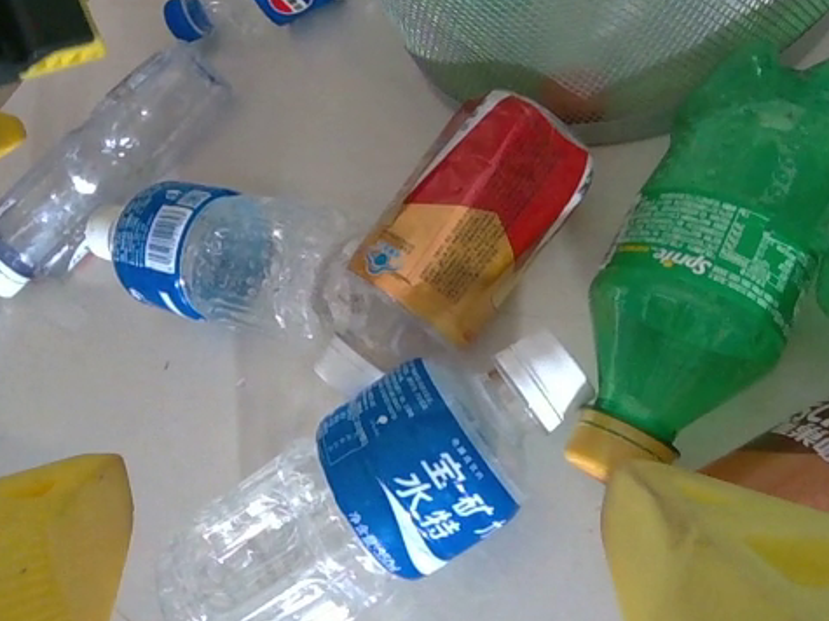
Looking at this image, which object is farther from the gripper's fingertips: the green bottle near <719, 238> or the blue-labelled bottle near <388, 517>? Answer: green bottle
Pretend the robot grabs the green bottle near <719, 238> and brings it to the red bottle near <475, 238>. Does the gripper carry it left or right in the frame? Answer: left
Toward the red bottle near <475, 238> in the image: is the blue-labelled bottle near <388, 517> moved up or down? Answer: up
